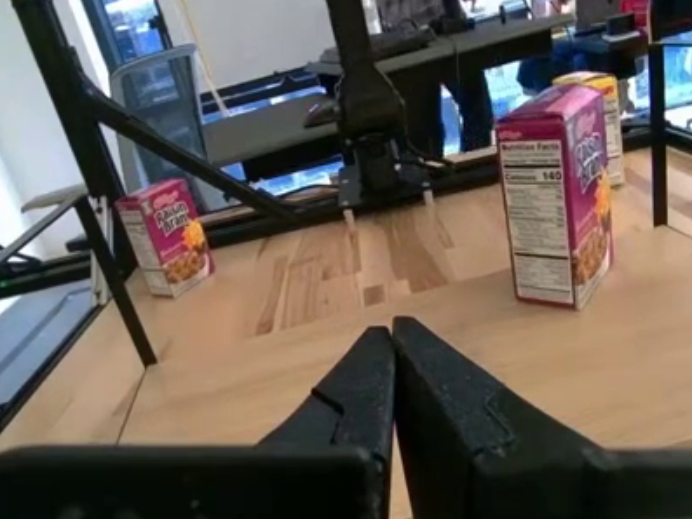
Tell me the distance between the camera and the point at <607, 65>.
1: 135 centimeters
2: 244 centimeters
2
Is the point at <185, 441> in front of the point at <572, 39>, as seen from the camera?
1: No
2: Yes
2
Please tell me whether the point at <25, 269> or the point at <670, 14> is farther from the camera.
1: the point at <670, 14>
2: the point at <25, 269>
1
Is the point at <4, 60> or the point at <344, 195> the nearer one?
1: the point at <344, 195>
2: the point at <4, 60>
1
